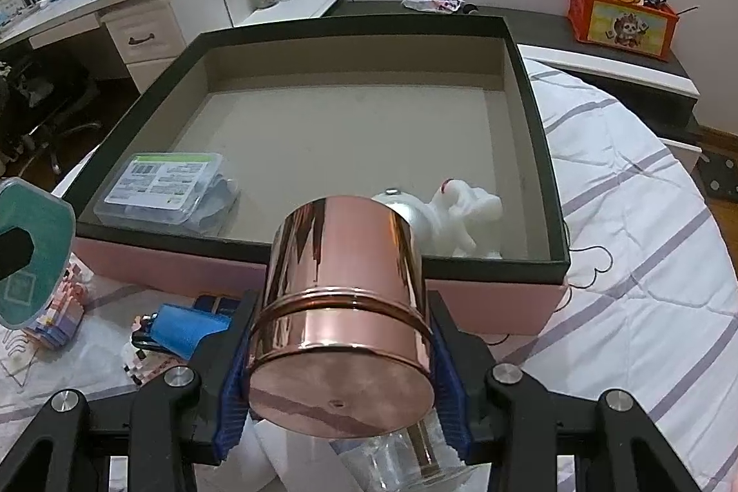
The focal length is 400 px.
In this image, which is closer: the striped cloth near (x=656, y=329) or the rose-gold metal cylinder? the rose-gold metal cylinder
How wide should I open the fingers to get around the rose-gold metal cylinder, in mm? 40 millimeters
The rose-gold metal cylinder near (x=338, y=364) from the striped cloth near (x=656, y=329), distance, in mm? 183 millimeters
